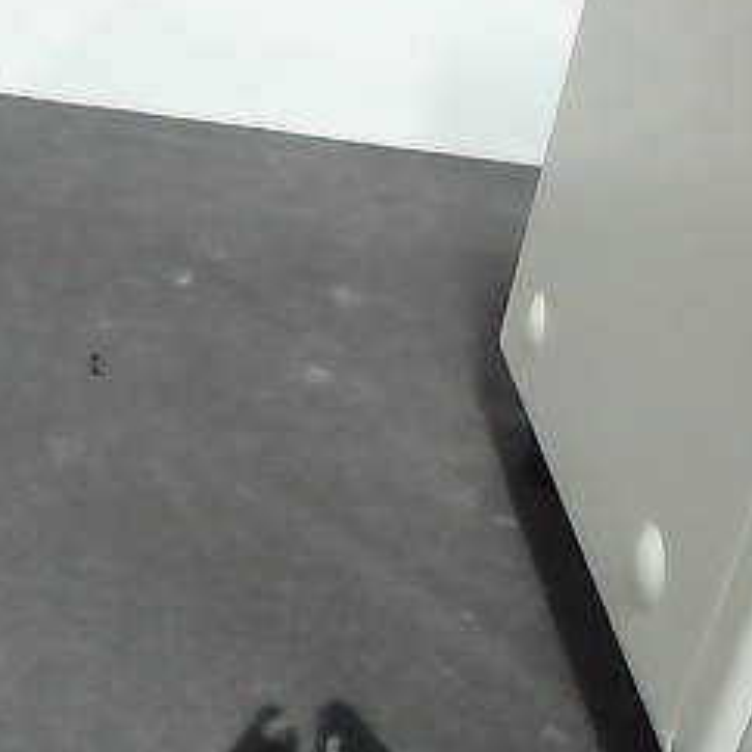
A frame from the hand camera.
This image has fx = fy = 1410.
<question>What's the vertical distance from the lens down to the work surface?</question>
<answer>21.8 centimeters</answer>
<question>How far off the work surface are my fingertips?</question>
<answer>13.4 centimeters</answer>
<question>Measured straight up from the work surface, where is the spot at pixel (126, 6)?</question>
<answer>5.2 centimeters</answer>
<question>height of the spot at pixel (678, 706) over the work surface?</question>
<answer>3.6 centimeters</answer>
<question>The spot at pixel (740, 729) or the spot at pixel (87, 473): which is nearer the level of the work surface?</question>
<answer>The spot at pixel (87, 473)</answer>
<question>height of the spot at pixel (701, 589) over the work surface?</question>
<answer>6.2 centimeters</answer>
